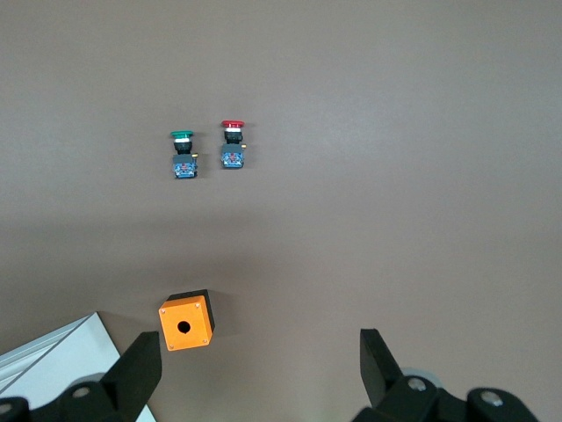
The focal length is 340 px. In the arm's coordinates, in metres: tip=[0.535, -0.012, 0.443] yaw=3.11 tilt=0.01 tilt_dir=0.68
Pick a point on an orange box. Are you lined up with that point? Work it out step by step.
Orange box: at (186, 314)
Going straight down, the gripper lands at: (276, 214)
Gap right in the image ≈ -0.152 m
Gap up in the image ≈ -0.160 m
Image right, in the arm's axes = (cos(yaw), sin(yaw)) = (cos(3.11), sin(3.11)) = (-1.000, 0.032)
Image up, in the arm's axes = (-sin(yaw), cos(yaw)) = (-0.032, -1.000)
Move = gap right × image right + gap up × image up = -0.152 × (-1.000, 0.032) + (-0.160) × (-0.032, -1.000) = (0.157, 0.155) m
New position = tip + move = (0.535, -0.012) + (0.157, 0.155) = (0.692, 0.143) m
Distance to move = √(0.157² + 0.155²) = 0.221 m
Lined up (within 0.02 m)? 0.221 ≥ 0.02, so no
